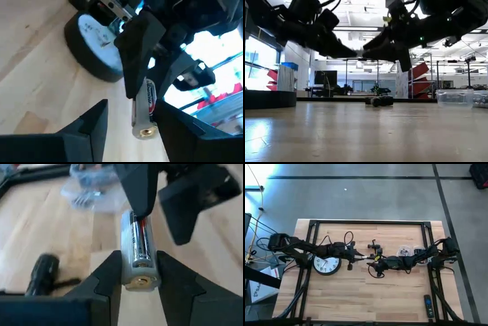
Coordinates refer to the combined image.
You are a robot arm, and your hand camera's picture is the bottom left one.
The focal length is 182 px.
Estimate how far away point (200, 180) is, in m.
0.157
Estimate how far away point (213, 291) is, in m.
0.061
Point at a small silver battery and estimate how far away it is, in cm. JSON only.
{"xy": [137, 250], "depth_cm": 9.2}
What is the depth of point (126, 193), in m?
0.124
